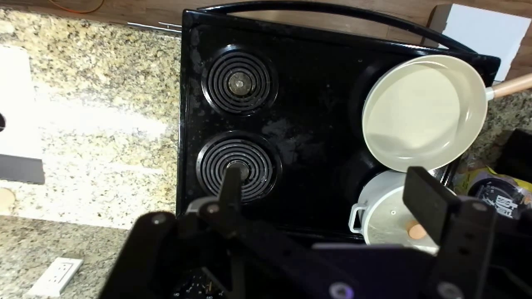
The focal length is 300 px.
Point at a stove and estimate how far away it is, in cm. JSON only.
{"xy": [279, 78], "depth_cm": 73.9}
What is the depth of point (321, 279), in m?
0.072
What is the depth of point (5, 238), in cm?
86.3
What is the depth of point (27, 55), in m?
0.753
